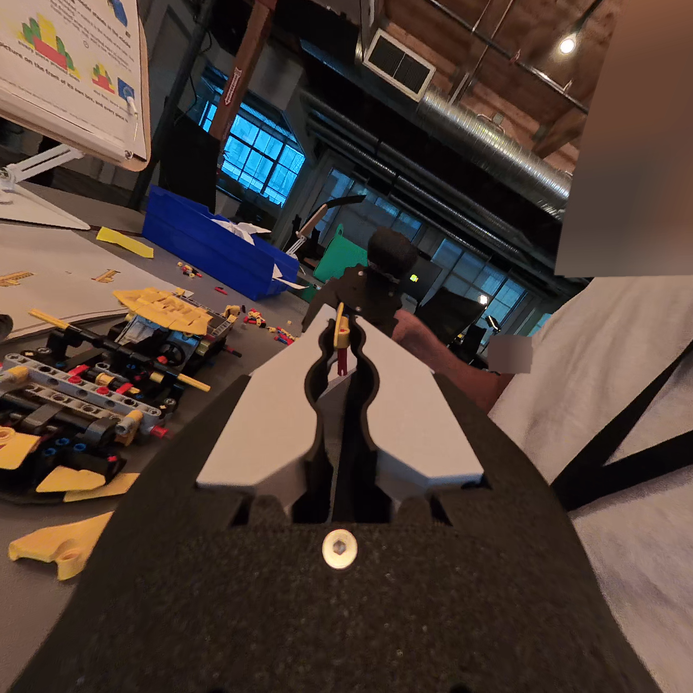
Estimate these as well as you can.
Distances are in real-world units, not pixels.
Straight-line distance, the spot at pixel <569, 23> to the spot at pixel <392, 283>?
Approximately 381.9 cm.
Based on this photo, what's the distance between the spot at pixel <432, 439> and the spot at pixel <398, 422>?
Approximately 1.0 cm.
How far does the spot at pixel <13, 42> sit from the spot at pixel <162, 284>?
I get 26.8 cm.
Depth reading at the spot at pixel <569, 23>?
The depth is 242.6 cm.
